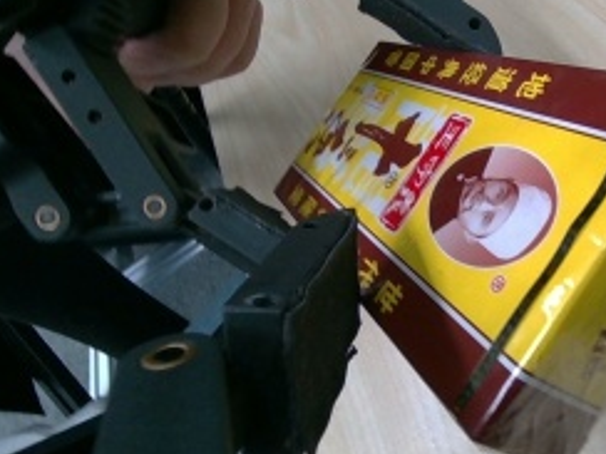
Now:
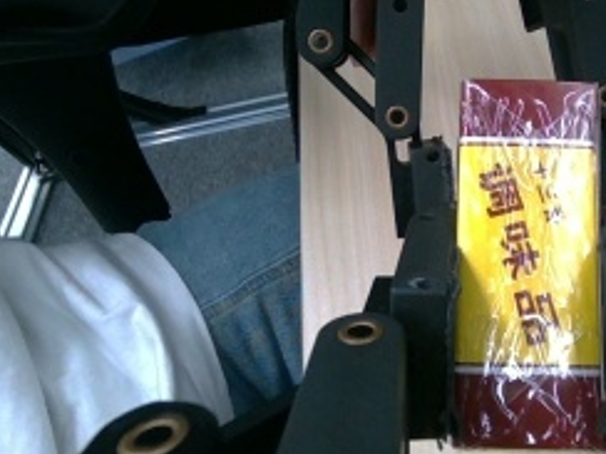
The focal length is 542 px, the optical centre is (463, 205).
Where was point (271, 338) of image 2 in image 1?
hidden
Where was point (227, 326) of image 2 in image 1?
hidden
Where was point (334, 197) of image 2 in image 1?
hidden
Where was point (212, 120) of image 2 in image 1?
hidden
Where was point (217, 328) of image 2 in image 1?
hidden
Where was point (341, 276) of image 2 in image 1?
hidden
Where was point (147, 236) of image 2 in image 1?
hidden
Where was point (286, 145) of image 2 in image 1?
hidden
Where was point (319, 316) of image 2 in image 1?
hidden
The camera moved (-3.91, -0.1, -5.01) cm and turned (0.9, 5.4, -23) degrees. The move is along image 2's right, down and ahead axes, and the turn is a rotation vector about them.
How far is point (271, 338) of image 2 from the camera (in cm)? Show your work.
Same point in image 1: hidden, so can't triangulate
Depth ≈ 33.5 cm
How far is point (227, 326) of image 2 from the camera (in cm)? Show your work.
Same point in image 1: hidden, so can't triangulate
Depth ≈ 33.4 cm
